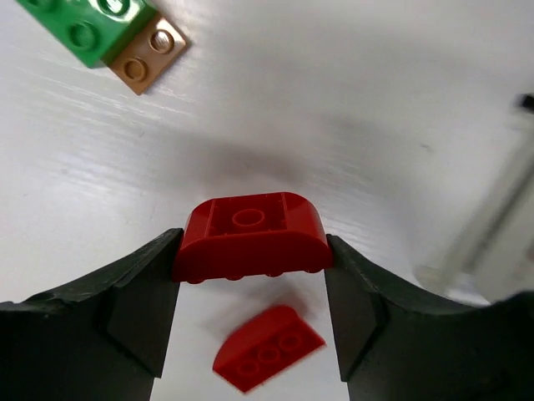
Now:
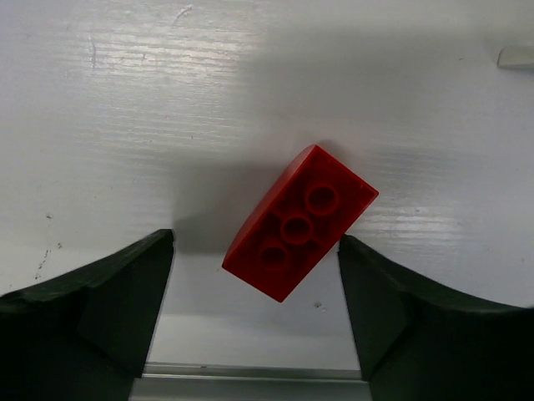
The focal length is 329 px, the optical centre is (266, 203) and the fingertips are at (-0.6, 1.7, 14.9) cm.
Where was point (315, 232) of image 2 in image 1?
[280, 356]
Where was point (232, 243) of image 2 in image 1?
[220, 350]
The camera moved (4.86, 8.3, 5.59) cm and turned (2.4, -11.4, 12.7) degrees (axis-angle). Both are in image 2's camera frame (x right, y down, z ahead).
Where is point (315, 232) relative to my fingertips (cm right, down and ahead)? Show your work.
In image 1: (280, 356)
Lens distortion: small
Corrected for the turn = (280, 356) rotated by (-2.4, 11.4, -12.7) degrees = (385, 365)
Shift in y = 365 − 232 = 133 px
Pixels from centre = 365 − 203 = 162 px
Depth = (focal length × move down − pixels from centre × move ahead) ÷ shift = (329 × 8.3 − 162 × 5.59) ÷ 133 = (2730.7 − 905.58) ÷ 133 = 1825.12 ÷ 133 = 13.7 cm
Right of the camera = (x − centre x) × depth ÷ focal length = (315 − 266) × 13.7 ÷ 329 = 2.0 cm
Down from the camera = (y − centre y) × depth ÷ focal length = (232 − 203) × 13.7 ÷ 329 = 1.2 cm
Offset = (right, down, depth) − fingertips = (2.0, 1.2, 13.7) − (-0.6, 1.7, 14.9) = (2.6, -0.5, -1.2) cm
Is that point where the fingertips would close? maybe
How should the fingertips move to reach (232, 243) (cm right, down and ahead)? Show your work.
In image 1: (220, 350)
Lens distortion: small
Corrected for the turn = (220, 350) rotated by (-2.4, 11.4, -12.7) degrees = (321, 366)
Shift in y = 366 − 243 = 123 px
Pixels from centre = 366 − 203 = 163 px
Depth = (focal length × move down − pixels from centre × move ahead) ÷ shift = (329 × 8.3 − 163 × 5.59) ÷ 123 = (2730.7 − 911.17) ÷ 123 = 1819.53 ÷ 123 = 14.8 cm
Right of the camera = (x − centre x) × depth ÷ focal length = (232 − 266) × 14.8 ÷ 329 = -1.5 cm
Down from the camera = (y − centre y) × depth ÷ focal length = (243 − 203) × 14.8 ÷ 329 = 1.8 cm
Offset = (right, down, depth) − fingertips = (-1.5, 1.8, 14.8) − (-0.6, 1.7, 14.9) = (-0.9, 0.1, -0.1) cm
Is that point where the fingertips would close? yes
